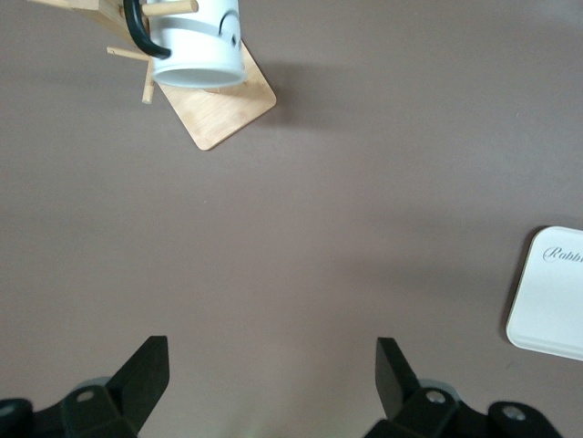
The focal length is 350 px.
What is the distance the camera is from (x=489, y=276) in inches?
24.17

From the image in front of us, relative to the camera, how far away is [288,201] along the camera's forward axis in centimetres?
62.7

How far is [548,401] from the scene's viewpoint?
2.096 feet

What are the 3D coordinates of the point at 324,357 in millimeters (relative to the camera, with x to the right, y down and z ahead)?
(57, 254, 666)

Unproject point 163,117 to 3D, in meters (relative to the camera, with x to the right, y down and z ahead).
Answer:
(-0.233, -0.187, 0.625)

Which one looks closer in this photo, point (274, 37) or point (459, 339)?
point (274, 37)

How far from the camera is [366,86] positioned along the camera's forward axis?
0.585 m

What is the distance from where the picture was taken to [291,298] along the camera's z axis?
0.654 metres

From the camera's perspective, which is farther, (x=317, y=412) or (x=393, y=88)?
(x=317, y=412)

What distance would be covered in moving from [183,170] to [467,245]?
51.9 cm

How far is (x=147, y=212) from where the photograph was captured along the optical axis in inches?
25.75

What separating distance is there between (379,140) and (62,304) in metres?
0.686

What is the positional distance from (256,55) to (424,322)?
55.4cm

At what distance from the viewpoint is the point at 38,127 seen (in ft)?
2.128

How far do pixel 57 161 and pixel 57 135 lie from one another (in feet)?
0.154

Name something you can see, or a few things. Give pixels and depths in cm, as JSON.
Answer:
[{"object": "cup", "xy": [200, 46], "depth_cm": 32.6}]

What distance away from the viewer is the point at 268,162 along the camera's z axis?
620 millimetres

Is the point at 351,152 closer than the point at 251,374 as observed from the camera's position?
Yes
